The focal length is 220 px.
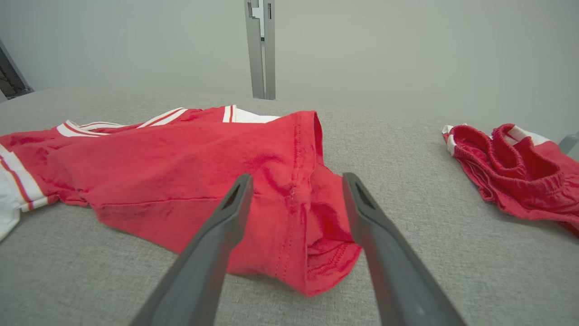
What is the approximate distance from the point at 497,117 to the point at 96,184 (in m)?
0.94

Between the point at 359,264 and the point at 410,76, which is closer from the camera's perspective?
the point at 359,264

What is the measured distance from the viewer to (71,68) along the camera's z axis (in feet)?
2.56

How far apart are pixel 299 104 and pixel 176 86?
0.56 metres

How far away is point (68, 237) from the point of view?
18.2 cm

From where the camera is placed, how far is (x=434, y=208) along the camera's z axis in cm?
21.6

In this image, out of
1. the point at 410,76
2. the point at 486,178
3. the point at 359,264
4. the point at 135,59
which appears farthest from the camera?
the point at 135,59

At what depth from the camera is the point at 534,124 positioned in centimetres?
65.0

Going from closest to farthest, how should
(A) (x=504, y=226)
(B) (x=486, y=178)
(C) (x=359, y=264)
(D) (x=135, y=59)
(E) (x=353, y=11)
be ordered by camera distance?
(C) (x=359, y=264), (A) (x=504, y=226), (B) (x=486, y=178), (E) (x=353, y=11), (D) (x=135, y=59)

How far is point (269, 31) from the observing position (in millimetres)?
619

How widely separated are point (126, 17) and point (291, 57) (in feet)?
1.69

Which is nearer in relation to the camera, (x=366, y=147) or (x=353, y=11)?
(x=366, y=147)

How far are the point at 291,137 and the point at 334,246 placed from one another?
0.10 metres

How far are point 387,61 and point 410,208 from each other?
21.08 inches

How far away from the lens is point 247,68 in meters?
0.69

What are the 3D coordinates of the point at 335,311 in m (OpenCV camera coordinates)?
(0.032, 0.100, 0.148)

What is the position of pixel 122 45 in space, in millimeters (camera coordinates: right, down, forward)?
(-539, -380, 704)

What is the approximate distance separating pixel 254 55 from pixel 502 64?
0.68 metres

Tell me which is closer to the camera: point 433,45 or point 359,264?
point 359,264

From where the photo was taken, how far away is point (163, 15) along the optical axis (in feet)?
2.08

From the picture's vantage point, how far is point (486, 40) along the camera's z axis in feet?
1.79

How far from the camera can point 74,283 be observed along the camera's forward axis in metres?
0.16

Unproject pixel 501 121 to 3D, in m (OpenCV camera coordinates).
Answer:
(0.651, -0.123, 0.657)
